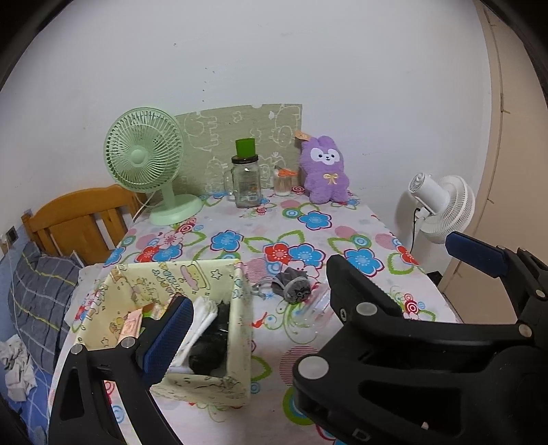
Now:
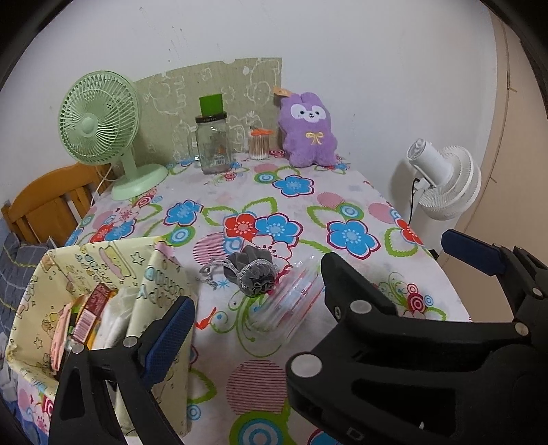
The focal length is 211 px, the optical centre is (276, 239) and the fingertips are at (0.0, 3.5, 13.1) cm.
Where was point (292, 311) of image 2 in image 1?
[323, 312]
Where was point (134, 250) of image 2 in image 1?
[214, 268]
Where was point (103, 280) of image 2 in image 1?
[176, 291]
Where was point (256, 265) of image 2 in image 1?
[298, 280]
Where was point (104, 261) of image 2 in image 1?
[183, 275]
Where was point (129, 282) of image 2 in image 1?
[202, 293]
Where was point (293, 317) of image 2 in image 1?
[324, 316]
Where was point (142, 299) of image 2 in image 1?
[238, 298]
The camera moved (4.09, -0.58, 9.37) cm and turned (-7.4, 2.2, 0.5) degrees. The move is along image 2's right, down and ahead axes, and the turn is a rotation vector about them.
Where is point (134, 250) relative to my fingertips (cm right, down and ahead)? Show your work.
Same point in image 1: (214, 268)
Lens distortion: too large to triangulate
Estimated depth ≈ 15.5 cm
Right of the camera ≈ -12.5 cm
Down from the camera ≈ 1.0 cm
Offset = (right, down, depth) - fingertips = (-12.5, 1.0, 15.5) - (0.0, 3.5, 13.1) = (-12.5, -2.5, 2.4) cm
Would closing now pinch that exact spot? no
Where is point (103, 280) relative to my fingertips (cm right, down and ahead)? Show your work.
Same point in image 1: (176, 291)
Lens distortion: too large to triangulate
Estimated depth ≈ 17.1 cm
Right of the camera ≈ -19.0 cm
Down from the camera ≈ 4.5 cm
Offset = (right, down, depth) - fingertips = (-19.0, 4.5, 17.1) - (0.0, 3.5, 13.1) = (-19.0, 1.0, 4.0) cm
Would closing now pinch that exact spot? no
